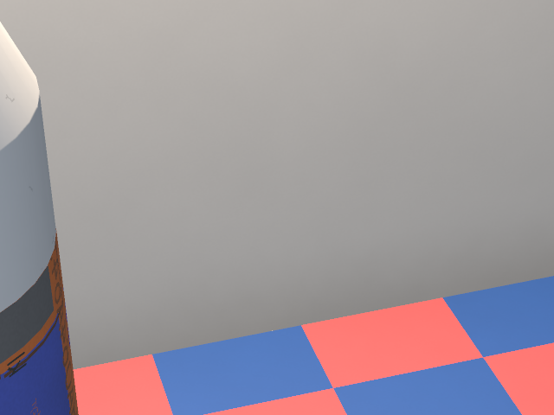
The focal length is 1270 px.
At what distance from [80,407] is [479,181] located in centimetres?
17.1

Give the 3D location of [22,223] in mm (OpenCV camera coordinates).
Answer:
(-52, 3, 259)

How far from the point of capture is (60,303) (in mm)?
288

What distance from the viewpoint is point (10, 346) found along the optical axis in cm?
26.8

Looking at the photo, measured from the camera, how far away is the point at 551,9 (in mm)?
452

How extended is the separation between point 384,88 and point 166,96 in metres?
0.08

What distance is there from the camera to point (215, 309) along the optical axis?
479mm

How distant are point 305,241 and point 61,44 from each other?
0.12 meters

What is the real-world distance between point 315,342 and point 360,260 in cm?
3.6

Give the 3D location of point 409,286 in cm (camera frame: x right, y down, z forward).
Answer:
(5.2, 3.1, 50.2)

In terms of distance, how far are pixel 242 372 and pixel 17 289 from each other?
21.8 centimetres

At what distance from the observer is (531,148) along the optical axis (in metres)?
0.48

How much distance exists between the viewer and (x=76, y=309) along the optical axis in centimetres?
45.9

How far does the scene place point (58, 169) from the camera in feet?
1.40

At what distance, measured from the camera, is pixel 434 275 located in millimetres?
503

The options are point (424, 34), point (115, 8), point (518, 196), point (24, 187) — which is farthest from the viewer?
point (518, 196)

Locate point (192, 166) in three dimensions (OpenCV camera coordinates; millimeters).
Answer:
(-29, -14, 441)

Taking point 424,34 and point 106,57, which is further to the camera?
point 424,34

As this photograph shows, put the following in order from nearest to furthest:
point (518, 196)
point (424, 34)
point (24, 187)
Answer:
1. point (24, 187)
2. point (424, 34)
3. point (518, 196)

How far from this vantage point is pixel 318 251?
0.48m

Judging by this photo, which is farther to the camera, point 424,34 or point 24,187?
point 424,34

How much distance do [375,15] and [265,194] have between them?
75 millimetres
